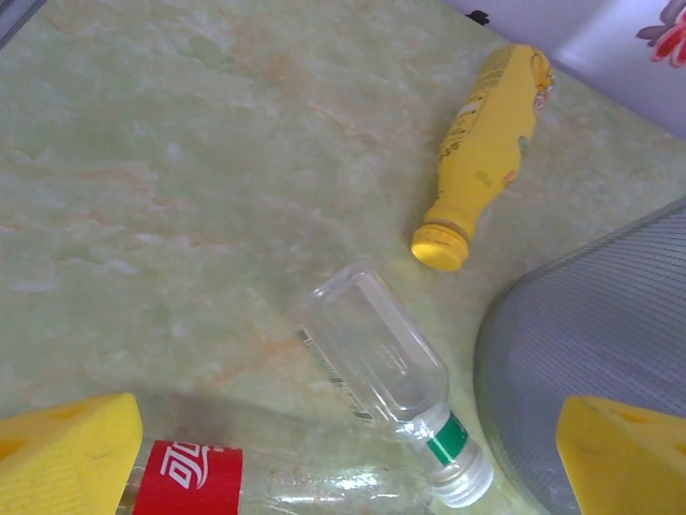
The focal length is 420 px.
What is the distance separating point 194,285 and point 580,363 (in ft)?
0.82

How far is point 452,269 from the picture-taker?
332 millimetres

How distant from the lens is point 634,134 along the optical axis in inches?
19.96

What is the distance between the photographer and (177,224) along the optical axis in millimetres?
293

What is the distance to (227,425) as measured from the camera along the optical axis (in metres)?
0.26

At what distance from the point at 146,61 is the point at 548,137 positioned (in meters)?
0.40

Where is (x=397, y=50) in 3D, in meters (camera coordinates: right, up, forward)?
(0.054, 0.206, 0.419)

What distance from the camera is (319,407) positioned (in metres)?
0.28

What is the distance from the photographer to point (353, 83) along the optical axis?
0.39 m

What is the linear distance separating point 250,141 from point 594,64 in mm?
436

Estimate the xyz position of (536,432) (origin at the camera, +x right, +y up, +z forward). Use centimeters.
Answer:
(12.8, -11.6, 27.6)

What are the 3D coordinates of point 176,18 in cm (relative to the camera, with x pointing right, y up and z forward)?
(-13.9, 19.8, 34.7)

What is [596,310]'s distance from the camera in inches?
9.97

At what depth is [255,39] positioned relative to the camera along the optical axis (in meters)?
0.37

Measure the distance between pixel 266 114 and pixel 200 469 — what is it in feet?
0.86

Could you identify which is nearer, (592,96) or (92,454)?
(92,454)

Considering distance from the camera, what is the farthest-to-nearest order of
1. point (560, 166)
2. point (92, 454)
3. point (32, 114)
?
1. point (560, 166)
2. point (32, 114)
3. point (92, 454)

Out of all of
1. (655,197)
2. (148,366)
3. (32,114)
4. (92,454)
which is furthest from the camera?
(655,197)

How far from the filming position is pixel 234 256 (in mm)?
299

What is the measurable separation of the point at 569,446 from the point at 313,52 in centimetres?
38.0

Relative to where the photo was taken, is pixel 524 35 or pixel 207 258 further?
pixel 524 35

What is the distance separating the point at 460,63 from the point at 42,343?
1.452 feet

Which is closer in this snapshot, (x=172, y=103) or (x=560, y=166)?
(x=172, y=103)
